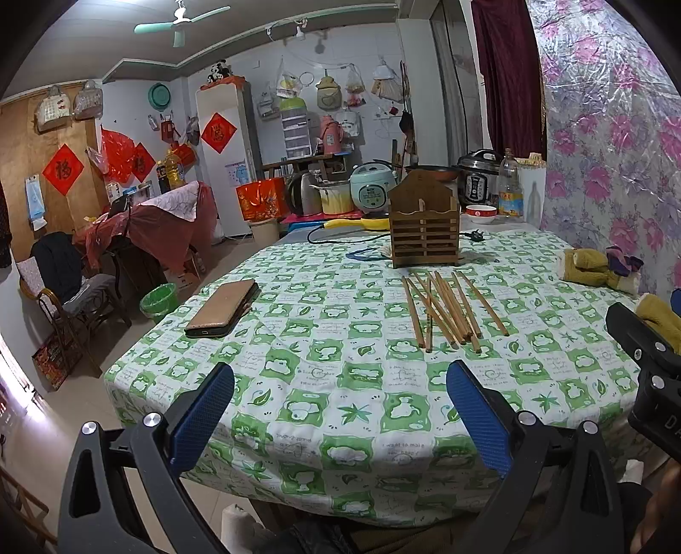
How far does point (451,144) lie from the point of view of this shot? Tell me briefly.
Somewhere near 2.04 metres.
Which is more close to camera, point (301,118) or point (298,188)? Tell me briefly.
Point (298,188) is the nearer one.
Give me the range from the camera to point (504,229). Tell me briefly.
That's 0.71 metres.
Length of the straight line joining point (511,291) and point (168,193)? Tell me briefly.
It's about 1.89 metres.
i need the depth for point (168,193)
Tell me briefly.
Roughly 1.40 metres from the viewpoint.
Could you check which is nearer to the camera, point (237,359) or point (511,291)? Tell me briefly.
The closer one is point (237,359).
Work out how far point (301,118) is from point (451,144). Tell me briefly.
Close to 1.40 metres.
